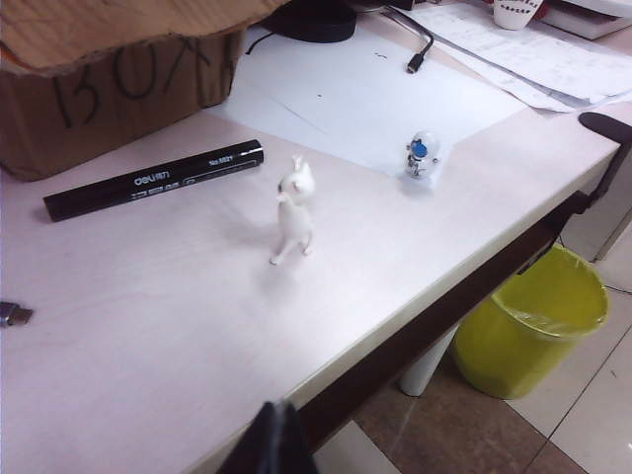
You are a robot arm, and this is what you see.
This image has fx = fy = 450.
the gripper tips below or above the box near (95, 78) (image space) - Below.
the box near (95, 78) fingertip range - 10 inches.
